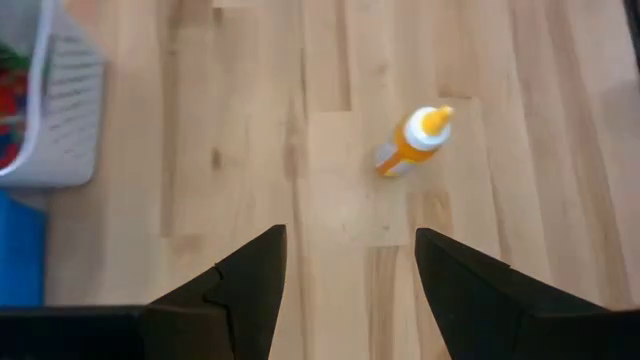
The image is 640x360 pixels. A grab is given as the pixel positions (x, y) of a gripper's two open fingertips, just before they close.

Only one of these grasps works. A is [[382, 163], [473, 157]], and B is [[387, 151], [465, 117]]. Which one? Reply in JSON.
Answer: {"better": "B", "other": "misses"}

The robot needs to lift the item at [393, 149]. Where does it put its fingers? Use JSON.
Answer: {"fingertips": [[386, 126], [464, 137]]}

